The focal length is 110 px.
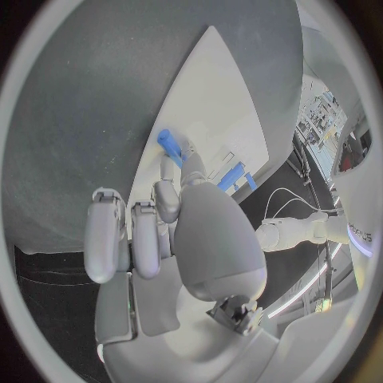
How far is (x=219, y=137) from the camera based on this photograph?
14.2 centimetres

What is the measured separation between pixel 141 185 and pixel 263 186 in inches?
33.87

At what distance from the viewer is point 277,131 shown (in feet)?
0.666

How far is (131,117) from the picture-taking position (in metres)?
0.080

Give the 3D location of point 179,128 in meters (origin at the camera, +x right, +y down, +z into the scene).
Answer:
(-0.008, -0.053, 0.106)

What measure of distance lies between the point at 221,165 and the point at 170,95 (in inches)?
5.00

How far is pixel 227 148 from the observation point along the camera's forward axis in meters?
0.169

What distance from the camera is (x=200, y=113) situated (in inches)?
4.04

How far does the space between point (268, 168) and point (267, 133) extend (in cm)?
31.3

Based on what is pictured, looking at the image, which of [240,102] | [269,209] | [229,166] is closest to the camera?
[240,102]

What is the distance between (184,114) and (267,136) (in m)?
0.222

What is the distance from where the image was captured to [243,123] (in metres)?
0.138

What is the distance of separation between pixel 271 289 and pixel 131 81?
140.7 centimetres

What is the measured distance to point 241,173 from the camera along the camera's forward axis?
19.1 cm

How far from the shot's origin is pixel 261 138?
0.630ft

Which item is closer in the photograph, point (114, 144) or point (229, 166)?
point (114, 144)

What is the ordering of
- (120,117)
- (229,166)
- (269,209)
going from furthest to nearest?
1. (269,209)
2. (229,166)
3. (120,117)

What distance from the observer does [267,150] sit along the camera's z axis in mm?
253

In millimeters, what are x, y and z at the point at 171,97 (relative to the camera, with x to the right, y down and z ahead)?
(-14, -64, 79)

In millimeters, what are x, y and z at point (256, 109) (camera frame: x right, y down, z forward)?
(104, -98, 127)

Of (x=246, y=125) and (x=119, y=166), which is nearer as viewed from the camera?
(x=119, y=166)

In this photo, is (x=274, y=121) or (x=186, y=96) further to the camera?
(x=274, y=121)

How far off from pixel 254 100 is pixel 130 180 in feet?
0.633
